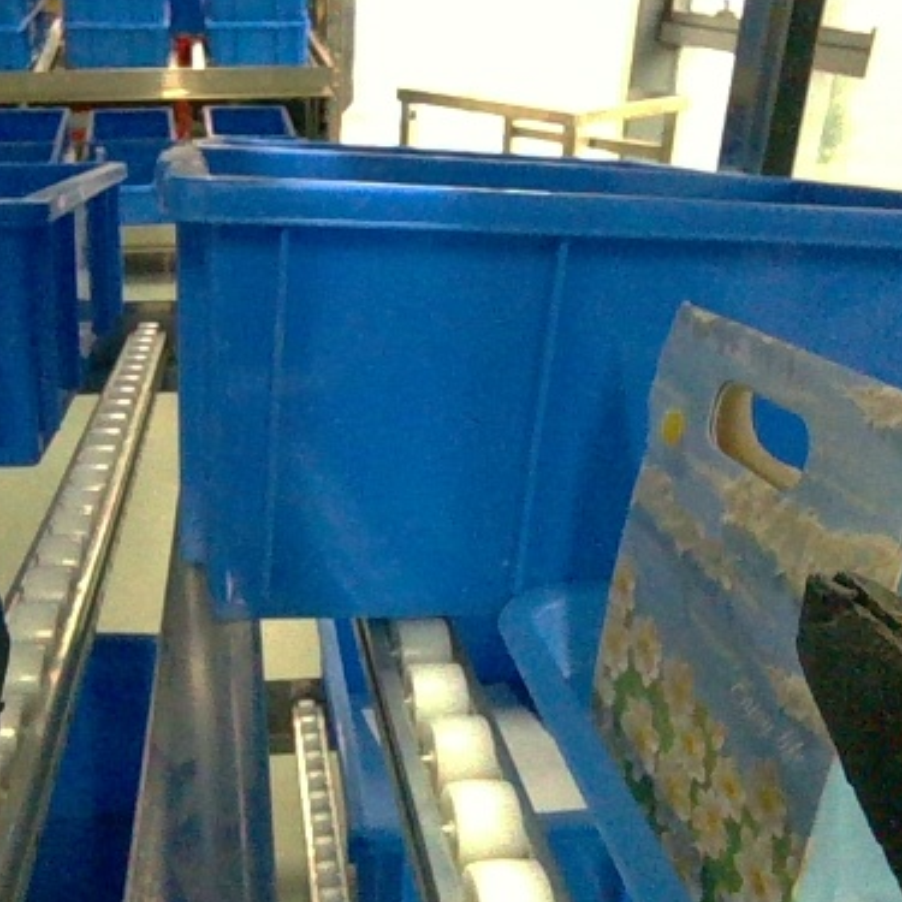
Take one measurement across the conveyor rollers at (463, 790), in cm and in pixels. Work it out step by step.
Actual span ≈ 4.3 cm
Edge pixels: (402, 816), (515, 769)
Span in the image = √((515 - 402)² + (816 - 769)²) = 122 px
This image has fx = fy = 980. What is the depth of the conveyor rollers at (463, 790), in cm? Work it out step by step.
Distance from the camera = focal length · actual span / span in the image = 980 · 4.3 / 122 = 34.5 cm
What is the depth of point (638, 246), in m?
0.356
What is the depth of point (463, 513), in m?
0.383
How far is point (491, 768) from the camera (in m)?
0.339
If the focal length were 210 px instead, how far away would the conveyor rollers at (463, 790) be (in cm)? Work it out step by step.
Distance from the camera = focal length · actual span / span in the image = 210 · 4.3 / 122 = 7.4 cm
